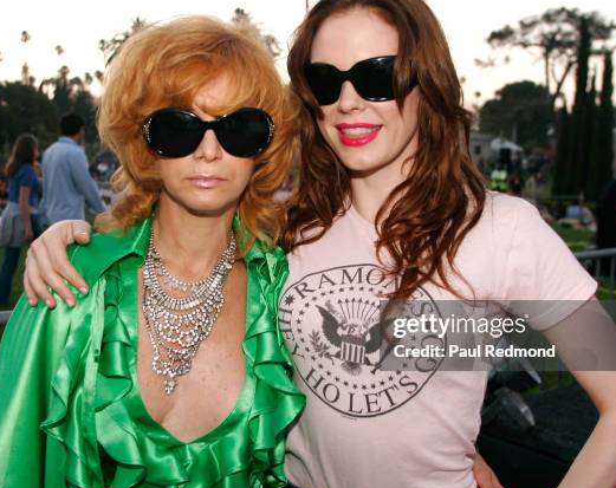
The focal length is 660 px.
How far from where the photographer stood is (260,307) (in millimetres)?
1871

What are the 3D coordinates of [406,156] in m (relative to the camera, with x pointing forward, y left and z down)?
(1.98, -0.29, -0.26)

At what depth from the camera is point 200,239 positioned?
6.27 ft

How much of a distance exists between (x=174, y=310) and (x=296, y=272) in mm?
357

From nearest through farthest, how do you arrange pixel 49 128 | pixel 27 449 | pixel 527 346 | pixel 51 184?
pixel 27 449 → pixel 527 346 → pixel 51 184 → pixel 49 128

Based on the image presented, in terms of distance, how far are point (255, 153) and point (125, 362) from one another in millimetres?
648

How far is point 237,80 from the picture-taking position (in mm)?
1750

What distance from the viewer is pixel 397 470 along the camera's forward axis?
1.68m

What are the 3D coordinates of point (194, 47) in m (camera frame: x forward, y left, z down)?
(1.71, 0.29, -0.51)

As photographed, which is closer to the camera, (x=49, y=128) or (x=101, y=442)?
(x=101, y=442)

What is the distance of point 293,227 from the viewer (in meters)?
2.05

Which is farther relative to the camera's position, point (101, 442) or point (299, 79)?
point (299, 79)

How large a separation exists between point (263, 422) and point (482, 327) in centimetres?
63

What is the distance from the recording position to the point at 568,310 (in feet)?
5.33

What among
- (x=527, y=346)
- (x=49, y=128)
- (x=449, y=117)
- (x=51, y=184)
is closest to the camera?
(x=449, y=117)

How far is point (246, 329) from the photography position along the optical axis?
1.87m

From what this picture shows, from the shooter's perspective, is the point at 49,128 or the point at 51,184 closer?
the point at 51,184

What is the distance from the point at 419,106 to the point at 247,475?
44.6 inches

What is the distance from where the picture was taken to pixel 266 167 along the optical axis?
2016 millimetres

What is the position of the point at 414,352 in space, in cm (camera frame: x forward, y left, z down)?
(172, -27, 28)

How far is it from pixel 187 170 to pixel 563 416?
2.11 meters

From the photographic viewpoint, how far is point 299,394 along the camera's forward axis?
1.78 m

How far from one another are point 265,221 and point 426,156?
0.52 metres
